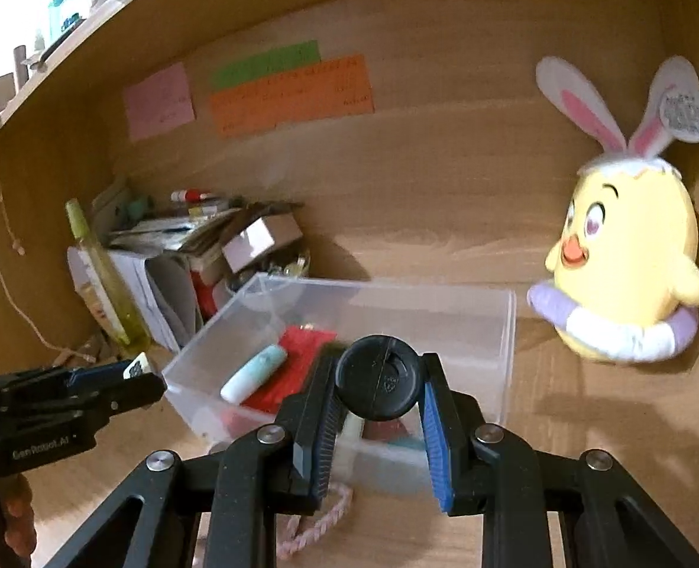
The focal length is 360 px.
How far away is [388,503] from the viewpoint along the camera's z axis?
0.223 meters

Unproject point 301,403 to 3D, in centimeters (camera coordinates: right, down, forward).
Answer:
(-1.4, 3.3, 9.6)

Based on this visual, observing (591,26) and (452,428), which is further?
(591,26)

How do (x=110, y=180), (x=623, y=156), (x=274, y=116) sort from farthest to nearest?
(x=110, y=180) → (x=274, y=116) → (x=623, y=156)

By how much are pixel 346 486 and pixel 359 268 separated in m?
0.281

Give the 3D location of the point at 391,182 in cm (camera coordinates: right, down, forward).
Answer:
(4.5, -11.2, 39.2)

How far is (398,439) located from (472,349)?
0.387ft

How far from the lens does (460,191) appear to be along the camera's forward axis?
37.1 cm

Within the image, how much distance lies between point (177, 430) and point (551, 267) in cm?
42.5

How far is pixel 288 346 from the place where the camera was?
345mm

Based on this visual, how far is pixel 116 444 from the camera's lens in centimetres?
30.2

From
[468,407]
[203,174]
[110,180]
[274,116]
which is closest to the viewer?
[468,407]

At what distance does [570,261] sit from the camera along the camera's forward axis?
0.260m

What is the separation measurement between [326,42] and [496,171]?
22.6 centimetres

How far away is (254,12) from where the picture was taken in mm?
296

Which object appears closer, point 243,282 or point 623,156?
point 623,156

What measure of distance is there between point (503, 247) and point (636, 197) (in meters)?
0.191

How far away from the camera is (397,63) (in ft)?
1.038

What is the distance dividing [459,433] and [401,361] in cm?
3.5

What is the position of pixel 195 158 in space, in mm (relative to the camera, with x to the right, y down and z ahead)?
(-216, -172, 455)

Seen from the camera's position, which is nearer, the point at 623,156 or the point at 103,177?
the point at 623,156

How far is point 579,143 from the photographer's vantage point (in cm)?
29.4

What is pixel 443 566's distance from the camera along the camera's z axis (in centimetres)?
17.3
